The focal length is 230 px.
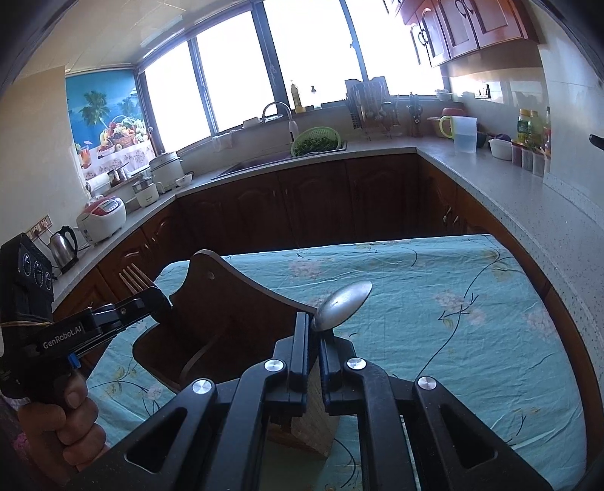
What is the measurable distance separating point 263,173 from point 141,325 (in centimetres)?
96.8

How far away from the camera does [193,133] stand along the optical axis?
1721 millimetres

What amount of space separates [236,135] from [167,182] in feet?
2.09

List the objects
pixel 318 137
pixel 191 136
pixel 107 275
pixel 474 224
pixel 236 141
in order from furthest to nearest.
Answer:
pixel 191 136 → pixel 236 141 → pixel 318 137 → pixel 107 275 → pixel 474 224

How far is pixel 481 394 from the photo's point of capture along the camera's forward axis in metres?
0.16

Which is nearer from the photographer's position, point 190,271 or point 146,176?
point 190,271

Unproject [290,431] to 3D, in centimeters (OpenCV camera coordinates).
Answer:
(-0.8, 8.3, 8.9)

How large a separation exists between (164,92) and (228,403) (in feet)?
8.36

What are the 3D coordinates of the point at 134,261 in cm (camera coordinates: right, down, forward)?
(-90.8, 1.5, 98.2)

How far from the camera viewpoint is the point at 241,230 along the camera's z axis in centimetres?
136.9

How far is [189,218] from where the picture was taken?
1.37m

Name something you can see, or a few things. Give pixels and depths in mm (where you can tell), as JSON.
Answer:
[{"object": "dark wooden utensil holder", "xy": [227, 302], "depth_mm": 145}, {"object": "jug", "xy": [463, 132], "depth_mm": 709}, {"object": "rice cooker", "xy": [102, 219]}, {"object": "metal spoon", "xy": [344, 306], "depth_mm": 98}, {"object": "green colander", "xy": [317, 142], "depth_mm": 1255}, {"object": "L-shaped counter", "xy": [510, 196]}]

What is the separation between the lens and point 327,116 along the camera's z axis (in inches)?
53.70

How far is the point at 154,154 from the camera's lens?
1.78 meters

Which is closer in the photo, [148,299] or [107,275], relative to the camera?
[148,299]

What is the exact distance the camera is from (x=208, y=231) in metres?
1.41

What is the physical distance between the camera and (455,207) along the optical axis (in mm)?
617

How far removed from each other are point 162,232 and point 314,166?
3.120 feet
